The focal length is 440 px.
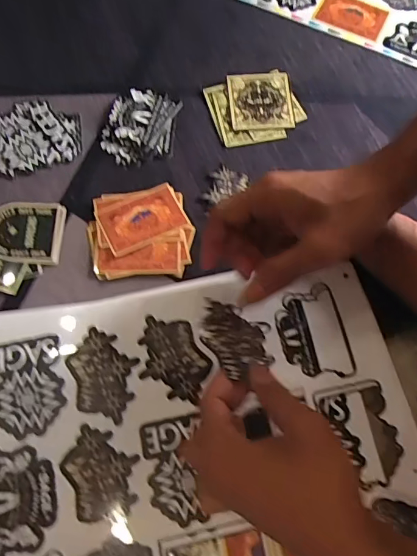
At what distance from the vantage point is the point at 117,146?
456 millimetres

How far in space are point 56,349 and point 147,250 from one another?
122 millimetres

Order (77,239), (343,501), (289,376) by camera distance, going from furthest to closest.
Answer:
(77,239)
(289,376)
(343,501)

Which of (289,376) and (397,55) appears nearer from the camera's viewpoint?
(289,376)

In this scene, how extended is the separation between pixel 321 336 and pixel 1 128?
1.261ft

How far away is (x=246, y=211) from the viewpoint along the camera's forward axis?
310 millimetres

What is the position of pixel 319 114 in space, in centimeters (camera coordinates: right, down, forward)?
(12.2, -18.0, 48.1)

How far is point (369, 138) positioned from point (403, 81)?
93 millimetres

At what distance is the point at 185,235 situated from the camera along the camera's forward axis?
42.4cm

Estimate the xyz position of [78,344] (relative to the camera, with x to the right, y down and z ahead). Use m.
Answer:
(-0.105, 0.054, 0.355)

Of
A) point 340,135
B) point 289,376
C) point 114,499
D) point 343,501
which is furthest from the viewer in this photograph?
point 340,135

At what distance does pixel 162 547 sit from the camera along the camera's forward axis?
1.028 feet

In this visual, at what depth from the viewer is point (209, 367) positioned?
1.159 ft

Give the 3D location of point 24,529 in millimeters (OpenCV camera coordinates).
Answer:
(-132, 180, 311)

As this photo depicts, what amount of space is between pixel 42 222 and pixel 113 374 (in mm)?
176

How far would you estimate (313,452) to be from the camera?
0.791 feet

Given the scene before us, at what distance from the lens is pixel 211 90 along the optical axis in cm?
47.8

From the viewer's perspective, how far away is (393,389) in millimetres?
356

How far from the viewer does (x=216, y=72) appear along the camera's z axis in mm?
489

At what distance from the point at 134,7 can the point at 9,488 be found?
0.512m

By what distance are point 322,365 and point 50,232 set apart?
0.923ft

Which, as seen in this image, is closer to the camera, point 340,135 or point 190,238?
point 190,238

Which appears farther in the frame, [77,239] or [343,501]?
[77,239]
